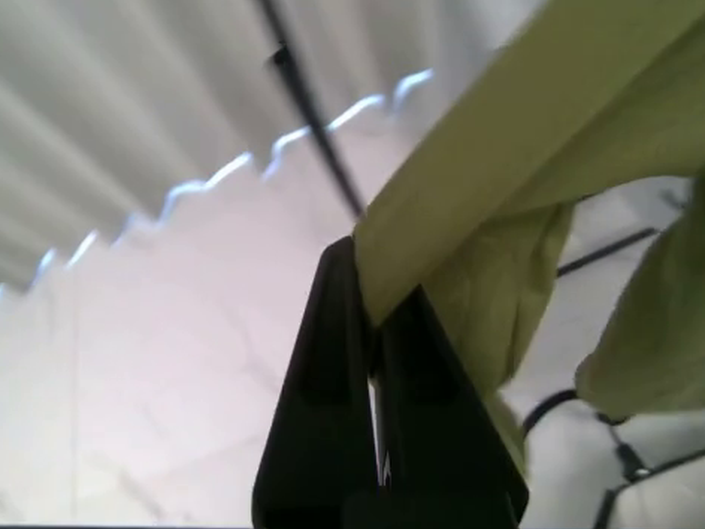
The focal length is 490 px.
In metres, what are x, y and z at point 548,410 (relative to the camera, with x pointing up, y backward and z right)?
(-0.288, -0.983, 0.386)

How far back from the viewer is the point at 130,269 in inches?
57.51

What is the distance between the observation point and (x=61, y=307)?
1.466 m

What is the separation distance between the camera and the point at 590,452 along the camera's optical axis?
931 millimetres

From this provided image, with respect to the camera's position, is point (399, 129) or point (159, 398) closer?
point (159, 398)

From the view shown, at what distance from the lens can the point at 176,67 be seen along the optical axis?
118.4 centimetres

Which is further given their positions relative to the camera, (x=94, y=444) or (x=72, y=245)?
(x=72, y=245)

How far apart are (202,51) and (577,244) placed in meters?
0.999

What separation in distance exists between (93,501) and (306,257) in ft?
2.661

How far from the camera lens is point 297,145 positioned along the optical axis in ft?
4.983

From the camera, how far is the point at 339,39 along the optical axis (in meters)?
1.288

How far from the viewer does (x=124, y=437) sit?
1200mm

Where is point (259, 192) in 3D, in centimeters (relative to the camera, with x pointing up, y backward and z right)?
(22.3, -147.3, -28.8)

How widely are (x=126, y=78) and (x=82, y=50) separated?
11.6 cm

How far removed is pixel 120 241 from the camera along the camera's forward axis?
1532 millimetres

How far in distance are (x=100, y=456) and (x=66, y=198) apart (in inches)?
28.70

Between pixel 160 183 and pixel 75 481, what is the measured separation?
871 millimetres

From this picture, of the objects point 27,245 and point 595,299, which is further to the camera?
point 27,245

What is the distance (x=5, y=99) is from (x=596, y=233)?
4.573 feet

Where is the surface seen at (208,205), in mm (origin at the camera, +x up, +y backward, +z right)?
(187, -1505, -457)

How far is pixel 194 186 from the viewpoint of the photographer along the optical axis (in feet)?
5.050
